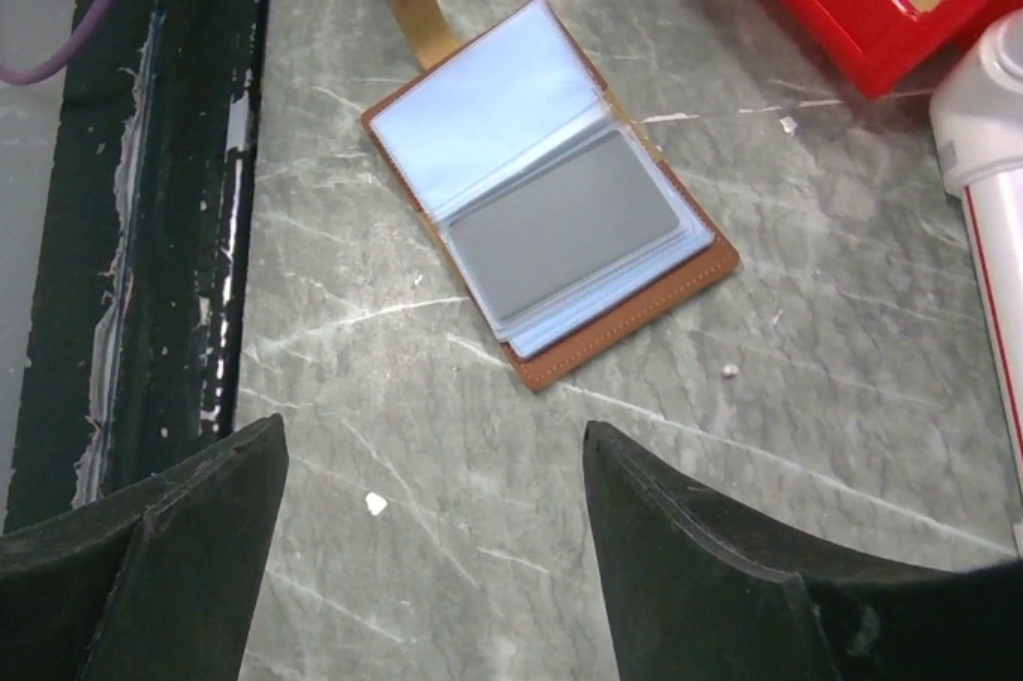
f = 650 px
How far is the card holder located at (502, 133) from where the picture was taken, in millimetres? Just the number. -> 296
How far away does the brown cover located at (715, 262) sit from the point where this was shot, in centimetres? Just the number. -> 26.9
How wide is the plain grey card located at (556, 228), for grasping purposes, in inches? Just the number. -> 2.0
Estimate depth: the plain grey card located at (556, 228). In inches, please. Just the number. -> 11.1
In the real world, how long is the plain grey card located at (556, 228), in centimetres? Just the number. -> 8.8
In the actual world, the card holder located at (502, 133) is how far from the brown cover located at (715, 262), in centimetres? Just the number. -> 11.0
